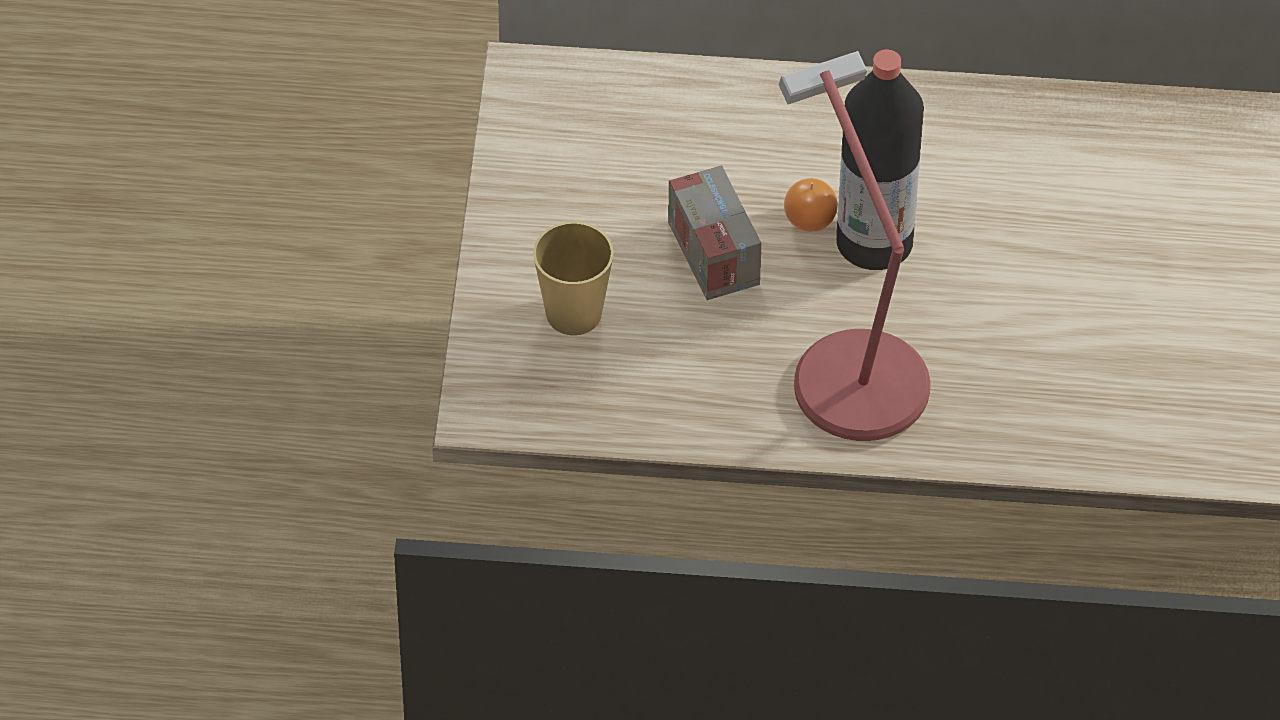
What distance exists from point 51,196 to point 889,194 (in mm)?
1629

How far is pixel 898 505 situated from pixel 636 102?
2.893 feet

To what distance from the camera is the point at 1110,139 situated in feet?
18.24

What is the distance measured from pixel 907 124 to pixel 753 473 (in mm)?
419

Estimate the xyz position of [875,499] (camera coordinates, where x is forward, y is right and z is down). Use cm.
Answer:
(624.7, 30.7, 18.2)

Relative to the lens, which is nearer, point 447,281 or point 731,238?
point 731,238

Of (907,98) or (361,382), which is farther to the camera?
(361,382)

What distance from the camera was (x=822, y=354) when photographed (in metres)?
5.34

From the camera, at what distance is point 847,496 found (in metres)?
6.25

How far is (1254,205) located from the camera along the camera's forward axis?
550.1cm

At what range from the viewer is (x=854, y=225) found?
5391 millimetres

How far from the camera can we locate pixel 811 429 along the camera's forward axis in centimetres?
530.1

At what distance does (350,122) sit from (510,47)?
3.363 ft

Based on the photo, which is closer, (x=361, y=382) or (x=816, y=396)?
(x=816, y=396)

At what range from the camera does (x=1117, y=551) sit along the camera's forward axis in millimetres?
6198

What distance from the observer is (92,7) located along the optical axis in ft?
22.19

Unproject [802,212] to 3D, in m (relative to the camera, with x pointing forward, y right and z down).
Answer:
(5.434, 0.184, -0.167)
